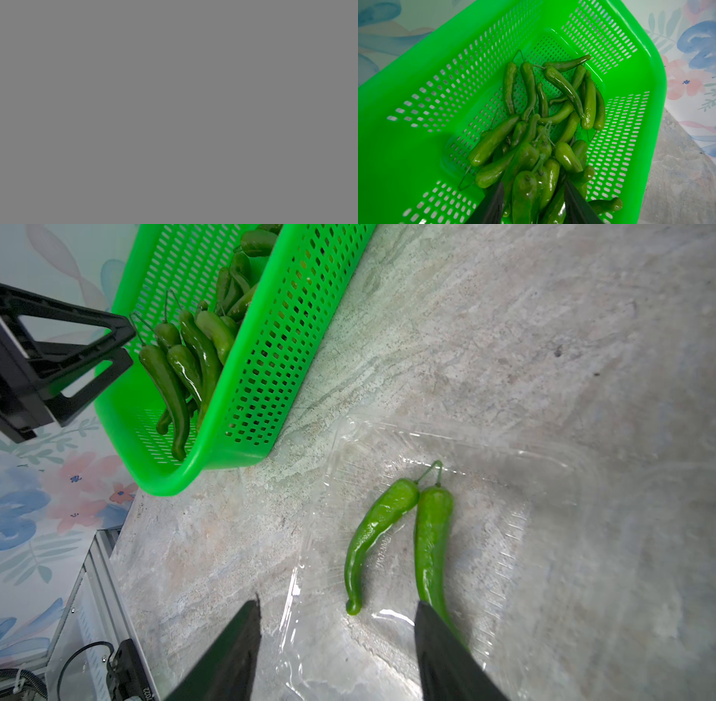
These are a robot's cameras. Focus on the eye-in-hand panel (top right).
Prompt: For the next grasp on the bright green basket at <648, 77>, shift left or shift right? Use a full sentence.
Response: Relative to my fingers, the bright green basket at <648, 77> is on my right.

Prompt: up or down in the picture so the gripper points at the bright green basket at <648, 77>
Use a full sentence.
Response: Aiming the end effector at the bright green basket at <648, 77> requires, in the camera image, a move up.

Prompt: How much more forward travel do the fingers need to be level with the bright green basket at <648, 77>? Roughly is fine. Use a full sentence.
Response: The along-axis distance from the fingertips to the bright green basket at <648, 77> works out to 16 cm.

